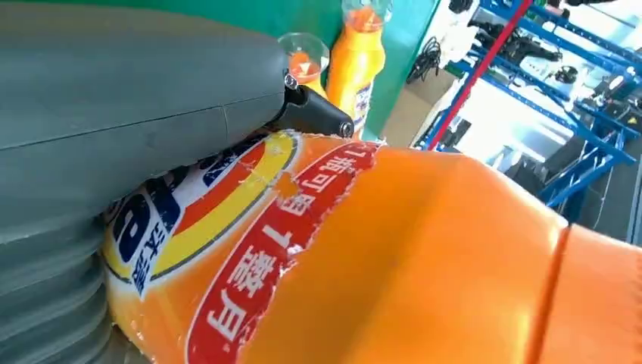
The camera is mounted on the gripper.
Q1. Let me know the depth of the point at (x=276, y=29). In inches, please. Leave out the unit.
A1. 13.1

